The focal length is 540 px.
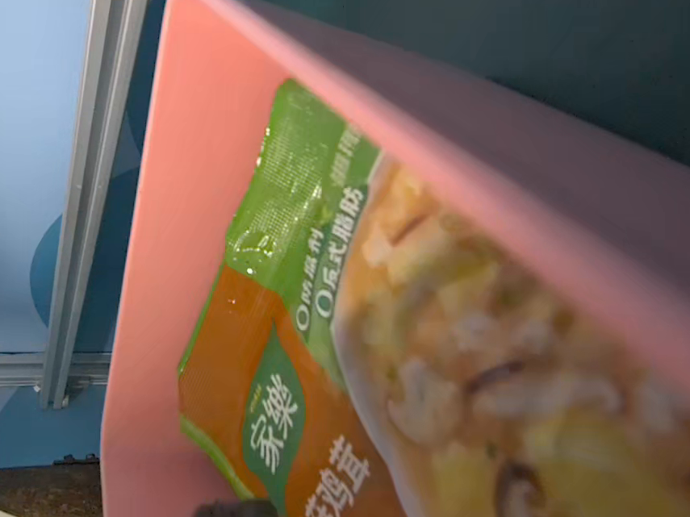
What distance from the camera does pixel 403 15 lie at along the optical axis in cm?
19.0

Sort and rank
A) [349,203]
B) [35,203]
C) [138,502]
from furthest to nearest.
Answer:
[35,203] → [138,502] → [349,203]

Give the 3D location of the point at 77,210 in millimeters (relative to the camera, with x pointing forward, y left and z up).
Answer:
(416, 225, 38)

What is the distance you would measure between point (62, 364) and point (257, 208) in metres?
0.59

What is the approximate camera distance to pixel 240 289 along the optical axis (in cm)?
16.8

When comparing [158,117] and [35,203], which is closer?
[158,117]

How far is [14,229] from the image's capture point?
18.88 inches

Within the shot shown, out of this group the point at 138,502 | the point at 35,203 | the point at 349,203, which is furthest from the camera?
the point at 35,203

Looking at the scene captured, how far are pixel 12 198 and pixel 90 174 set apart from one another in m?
0.12

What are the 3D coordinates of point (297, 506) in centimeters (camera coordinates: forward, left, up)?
(14.1, 1.3, -5.9)

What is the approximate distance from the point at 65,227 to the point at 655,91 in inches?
17.08

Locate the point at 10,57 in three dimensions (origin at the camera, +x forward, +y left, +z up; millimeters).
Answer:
(341, 239, 136)

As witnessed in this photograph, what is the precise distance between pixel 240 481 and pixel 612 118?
5.09 inches

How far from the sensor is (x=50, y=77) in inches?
14.35

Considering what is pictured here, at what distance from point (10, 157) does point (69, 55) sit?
0.12 meters

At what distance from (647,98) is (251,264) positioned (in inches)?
3.94

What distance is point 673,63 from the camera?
12.1 cm

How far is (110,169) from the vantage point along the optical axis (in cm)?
39.6

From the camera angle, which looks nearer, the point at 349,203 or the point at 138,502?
the point at 349,203

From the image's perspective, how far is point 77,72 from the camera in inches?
14.51

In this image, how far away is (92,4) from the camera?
299 mm

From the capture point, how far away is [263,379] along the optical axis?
15.8 cm
